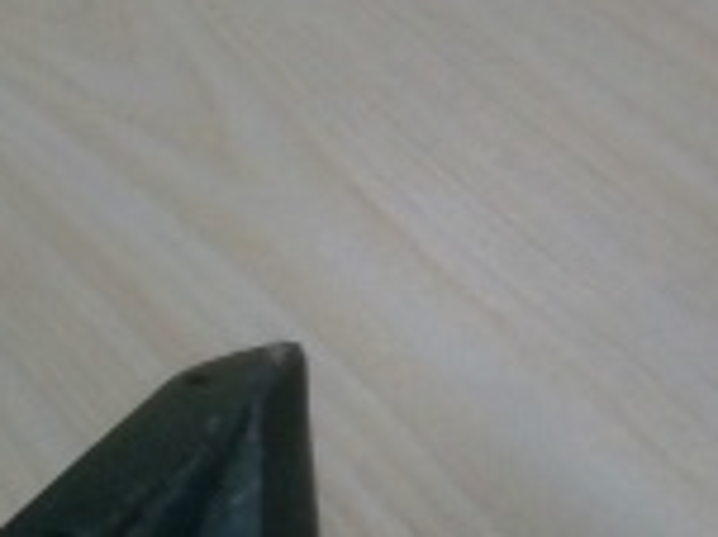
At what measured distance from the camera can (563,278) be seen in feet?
0.499

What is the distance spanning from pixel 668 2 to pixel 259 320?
88 mm

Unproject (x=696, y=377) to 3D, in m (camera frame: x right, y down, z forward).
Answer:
(0.047, 0.015, 0.139)

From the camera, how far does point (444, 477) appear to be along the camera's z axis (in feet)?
0.461

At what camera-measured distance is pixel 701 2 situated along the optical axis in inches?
6.85

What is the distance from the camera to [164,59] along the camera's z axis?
7.72 inches

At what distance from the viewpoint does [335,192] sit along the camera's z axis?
171 mm

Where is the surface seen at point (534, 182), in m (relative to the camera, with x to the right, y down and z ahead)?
(0.028, -0.014, 0.162)

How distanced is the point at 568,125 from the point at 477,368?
0.045m

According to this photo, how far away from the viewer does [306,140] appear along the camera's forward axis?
0.178 meters

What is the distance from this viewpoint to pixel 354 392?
151mm

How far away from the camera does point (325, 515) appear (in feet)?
0.468

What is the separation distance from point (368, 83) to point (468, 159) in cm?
2.5

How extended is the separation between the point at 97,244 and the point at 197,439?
0.101 meters

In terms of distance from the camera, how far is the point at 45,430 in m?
0.161

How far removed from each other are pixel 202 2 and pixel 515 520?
11.6cm

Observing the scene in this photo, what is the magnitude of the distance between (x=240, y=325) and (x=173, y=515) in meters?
0.089

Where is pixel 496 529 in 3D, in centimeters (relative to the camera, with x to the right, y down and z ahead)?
(1.8, 3.5, 13.5)
